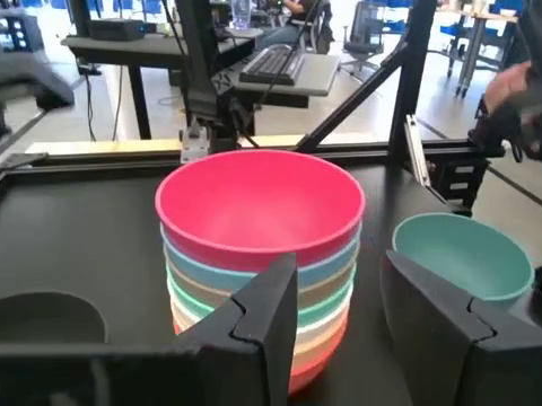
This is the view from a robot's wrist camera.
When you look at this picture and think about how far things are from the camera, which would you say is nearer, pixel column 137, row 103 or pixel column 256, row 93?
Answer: Pixel column 256, row 93.
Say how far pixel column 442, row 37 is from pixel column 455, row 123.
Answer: 2.05 m.
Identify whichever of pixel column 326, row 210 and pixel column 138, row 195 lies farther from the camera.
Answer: Pixel column 138, row 195.
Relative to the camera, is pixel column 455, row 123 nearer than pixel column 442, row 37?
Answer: Yes.
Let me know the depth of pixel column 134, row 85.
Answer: 1.87 m.
